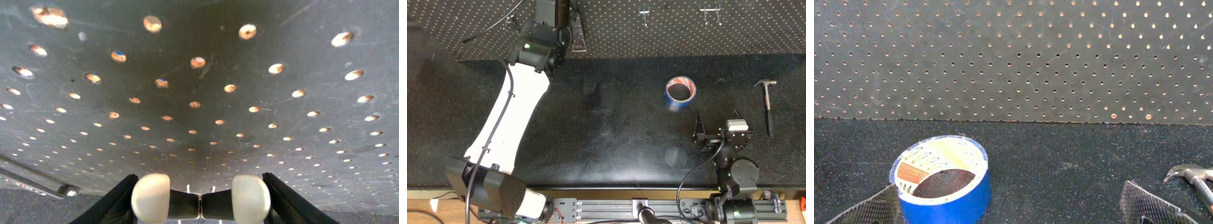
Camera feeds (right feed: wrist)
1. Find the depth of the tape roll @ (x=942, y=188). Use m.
0.266 m.
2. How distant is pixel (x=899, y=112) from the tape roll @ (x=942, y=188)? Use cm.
16.9 cm.
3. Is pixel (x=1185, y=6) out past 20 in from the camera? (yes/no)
No.
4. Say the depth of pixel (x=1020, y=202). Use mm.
252 mm.
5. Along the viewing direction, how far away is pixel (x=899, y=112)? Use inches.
14.7 in.
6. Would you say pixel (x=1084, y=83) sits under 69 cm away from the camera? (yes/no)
Yes.
